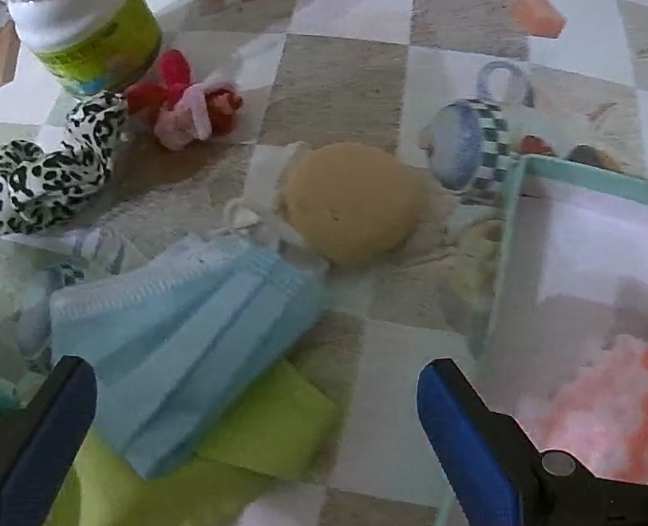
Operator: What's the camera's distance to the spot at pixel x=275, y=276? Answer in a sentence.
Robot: From the lens, the spot at pixel x=275, y=276 is about 168 mm away.
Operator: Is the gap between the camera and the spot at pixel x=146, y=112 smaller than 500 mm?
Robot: Yes
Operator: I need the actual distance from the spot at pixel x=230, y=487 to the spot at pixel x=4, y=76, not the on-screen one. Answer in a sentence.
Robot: distance from the spot at pixel x=230, y=487 to the spot at pixel x=4, y=76 is roughly 266 mm
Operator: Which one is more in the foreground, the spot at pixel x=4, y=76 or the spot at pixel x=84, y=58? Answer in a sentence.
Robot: The nearer to the camera, of the spot at pixel x=4, y=76 and the spot at pixel x=84, y=58, is the spot at pixel x=84, y=58.
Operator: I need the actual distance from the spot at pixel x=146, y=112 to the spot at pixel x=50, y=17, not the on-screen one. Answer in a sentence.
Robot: The distance from the spot at pixel x=146, y=112 to the spot at pixel x=50, y=17 is 63 mm.
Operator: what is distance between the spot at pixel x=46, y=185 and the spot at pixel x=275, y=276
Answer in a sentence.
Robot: The spot at pixel x=46, y=185 and the spot at pixel x=275, y=276 are 97 mm apart.
